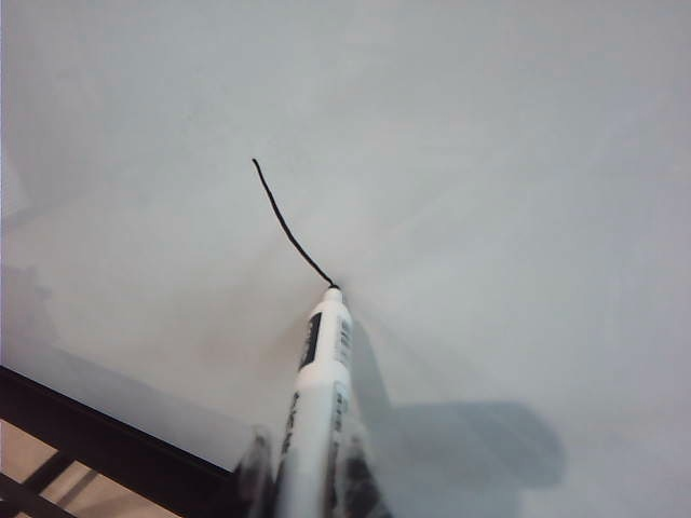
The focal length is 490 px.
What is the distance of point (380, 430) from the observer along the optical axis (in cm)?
22.3

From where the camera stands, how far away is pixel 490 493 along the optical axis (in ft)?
0.68

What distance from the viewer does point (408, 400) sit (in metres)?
0.21

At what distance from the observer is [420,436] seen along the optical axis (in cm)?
21.3

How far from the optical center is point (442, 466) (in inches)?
8.43
